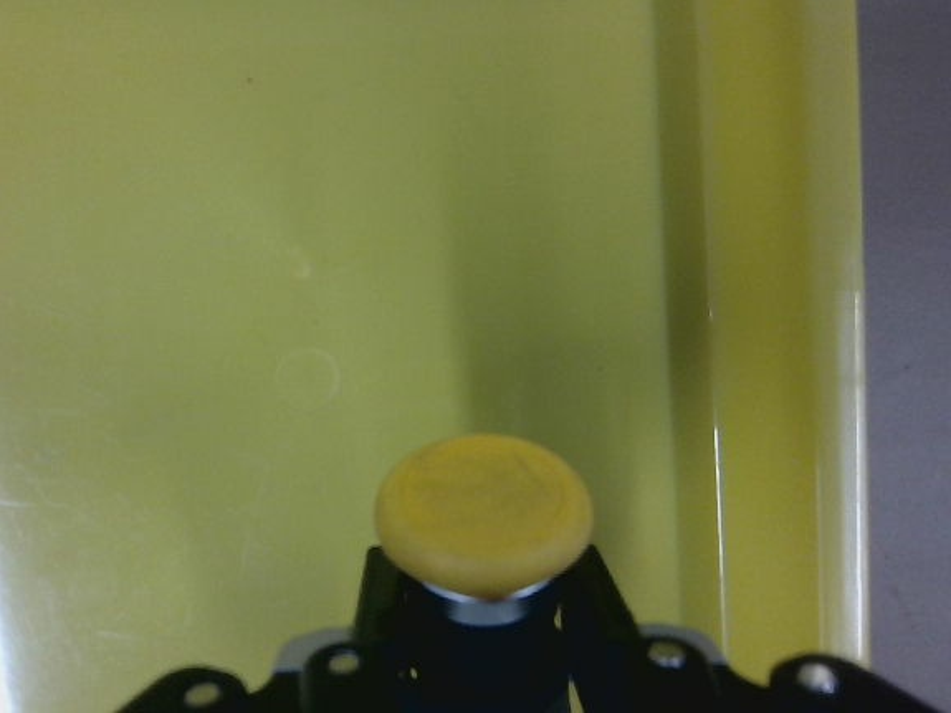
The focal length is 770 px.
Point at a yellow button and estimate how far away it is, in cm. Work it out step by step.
Pixel: (482, 515)
Edge pixels: (376, 516), (591, 516)
Size in pixels = 591 - 376 = 215 px
Actual size ≈ 3.9 cm
Distance = focal length · actual size / size in pixels = 770 · 3.9 / 215 = 14.0 cm
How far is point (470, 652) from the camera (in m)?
0.125
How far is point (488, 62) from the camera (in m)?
0.192
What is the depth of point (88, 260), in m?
0.187
